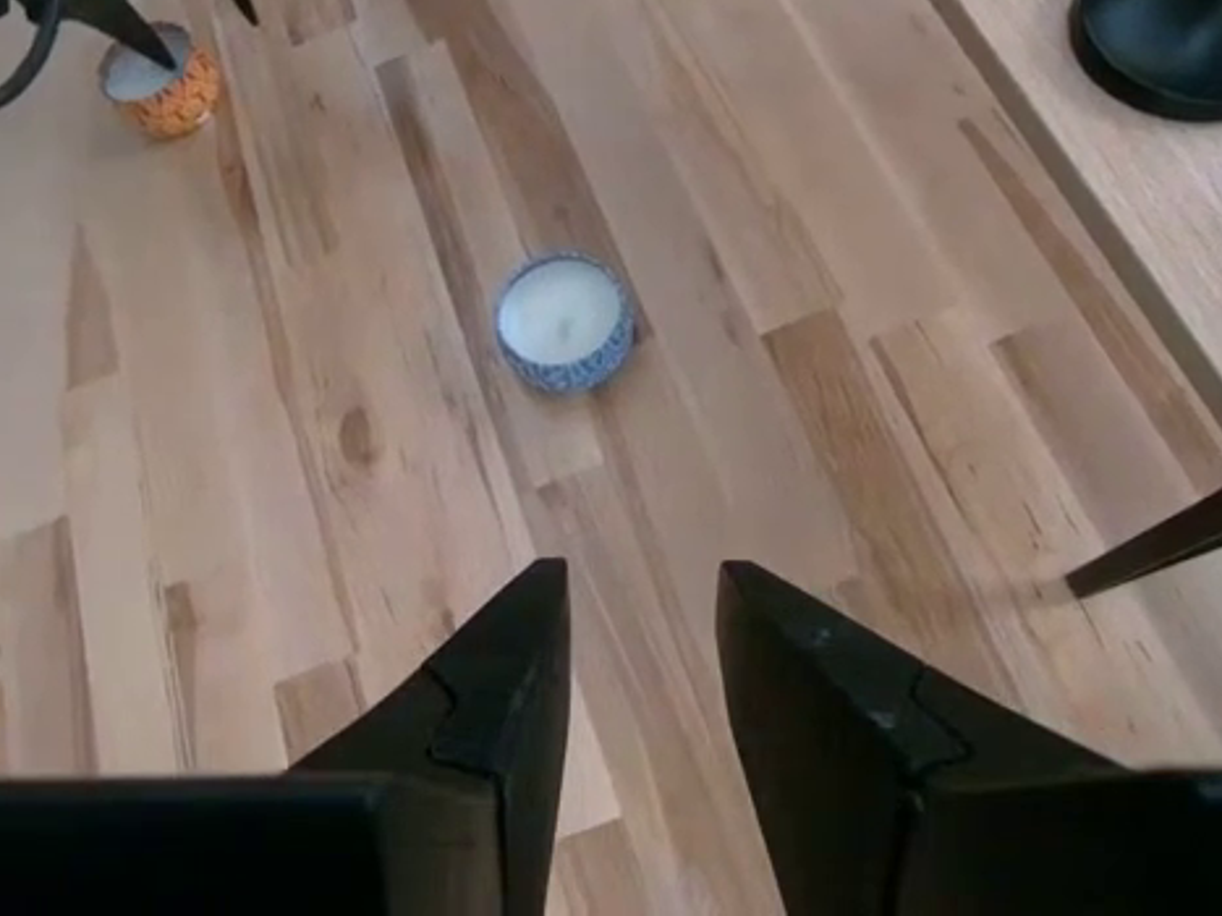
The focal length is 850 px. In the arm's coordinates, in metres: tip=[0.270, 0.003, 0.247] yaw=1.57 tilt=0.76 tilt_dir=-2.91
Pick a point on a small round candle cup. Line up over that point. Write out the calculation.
Small round candle cup: pixel (563, 310)
Where the gripper would land: (738, 720)
Gap right in the image ≈ -0.064 m
Gap up in the image ≈ 0.177 m
Image right, in the arm's axes = (cos(yaw), sin(yaw)) = (cos(1.57), sin(1.57)) = (0.001, 1.000)
Image up, in the arm's axes = (-sin(yaw), cos(yaw)) = (-1.000, 0.001)
Move = gap right * image right + gap up * image up = -0.064 * (0.001, 1.000) + 0.177 * (-1.000, 0.001) = (-0.177, -0.064) m
Target = tip + move = (0.270, 0.003) + (-0.177, -0.064) = (0.093, -0.061) m
Distance to move = sqrt((-0.177)^2 + (-0.064)^2) = 0.188 m
Already lined up (within 0.02 m)? 0.188 >= 0.02, so no
